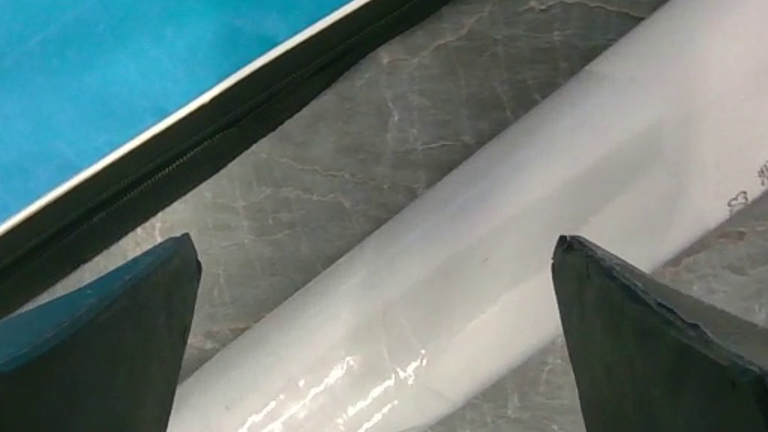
Which vertical edge of the frame is the closest one to the white tube, left or right?
Right.
If the white tube is the target, is a rightward correction in the camera view the wrong move?
No.
